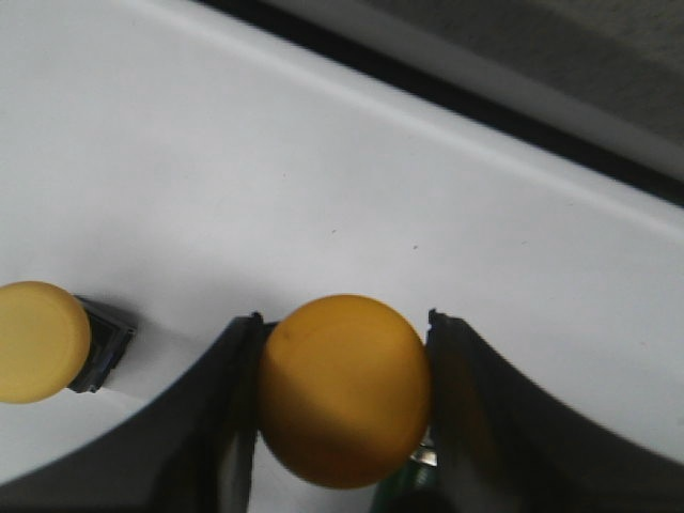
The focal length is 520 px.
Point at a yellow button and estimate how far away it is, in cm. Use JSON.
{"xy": [44, 321], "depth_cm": 16.4}
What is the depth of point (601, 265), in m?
0.29
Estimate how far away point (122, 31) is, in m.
0.26
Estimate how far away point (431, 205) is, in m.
0.28
